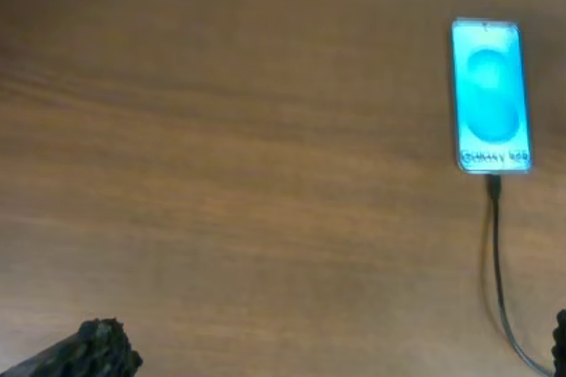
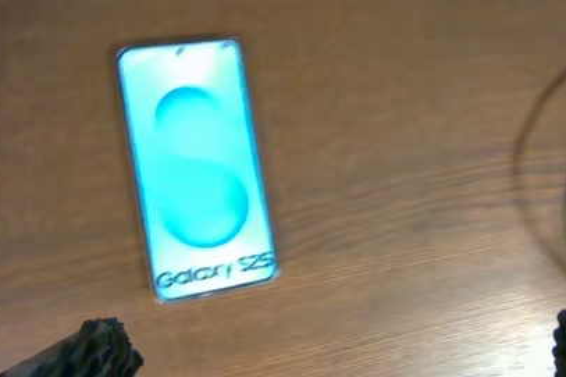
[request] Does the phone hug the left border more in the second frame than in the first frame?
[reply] Yes.
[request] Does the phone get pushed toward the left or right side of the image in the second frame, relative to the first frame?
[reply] Left.
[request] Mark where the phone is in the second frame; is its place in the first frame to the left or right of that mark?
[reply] Right.
